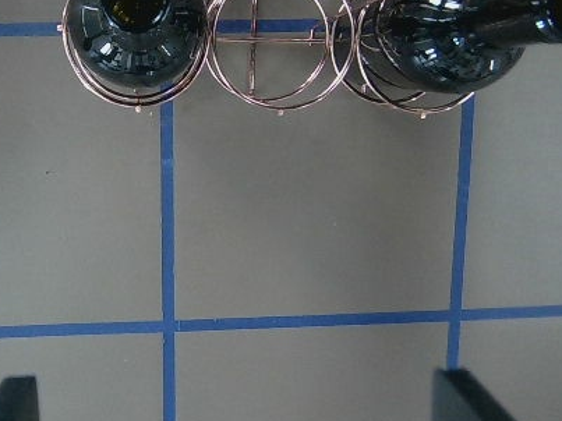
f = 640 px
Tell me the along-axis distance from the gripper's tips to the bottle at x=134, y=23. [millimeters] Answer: 85 millimeters.
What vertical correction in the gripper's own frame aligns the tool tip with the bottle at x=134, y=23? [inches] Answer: 3.8 inches up.
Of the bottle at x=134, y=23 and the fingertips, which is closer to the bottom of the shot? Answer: The fingertips.
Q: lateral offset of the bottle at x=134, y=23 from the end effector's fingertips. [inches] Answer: 1.2 inches left.
